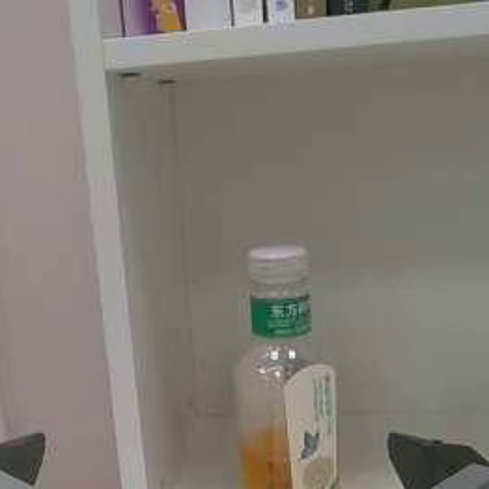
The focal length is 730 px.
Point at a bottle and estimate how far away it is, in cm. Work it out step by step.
Pixel: (282, 389)
Edge pixels: (234, 380), (333, 376)
Span in pixels = √((333 − 234)² + (380 − 376)²) = 99 px
Actual span ≈ 6.8 cm
Depth = focal length × actual span ÷ span in pixels = 730 × 6.8 ÷ 99 = 50.1 cm
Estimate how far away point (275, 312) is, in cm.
48.6
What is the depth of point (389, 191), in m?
0.66
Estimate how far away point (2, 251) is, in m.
0.75
